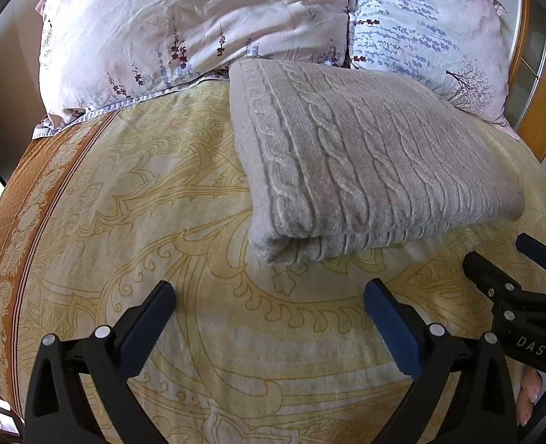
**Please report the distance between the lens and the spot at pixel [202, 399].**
8.0 centimetres.

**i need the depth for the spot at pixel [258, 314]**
10.6 centimetres.

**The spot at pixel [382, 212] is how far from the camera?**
9.7 centimetres.

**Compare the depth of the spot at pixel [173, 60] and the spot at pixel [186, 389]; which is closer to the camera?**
The spot at pixel [186, 389].

